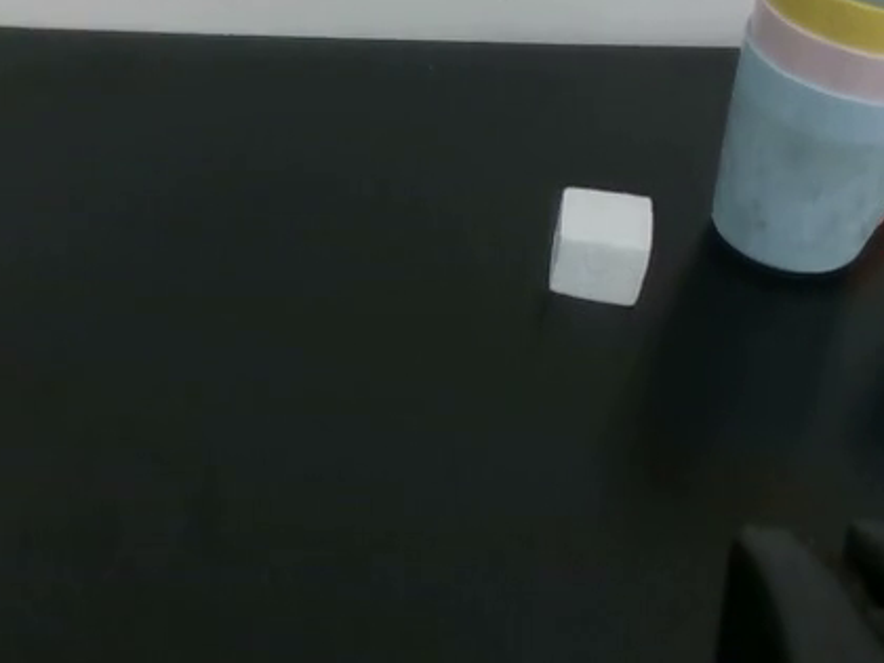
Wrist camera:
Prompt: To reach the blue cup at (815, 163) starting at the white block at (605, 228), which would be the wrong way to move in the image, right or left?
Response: Left

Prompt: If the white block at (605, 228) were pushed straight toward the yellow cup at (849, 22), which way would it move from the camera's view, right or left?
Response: Right

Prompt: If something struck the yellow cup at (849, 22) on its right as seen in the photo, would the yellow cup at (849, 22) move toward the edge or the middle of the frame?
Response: The middle

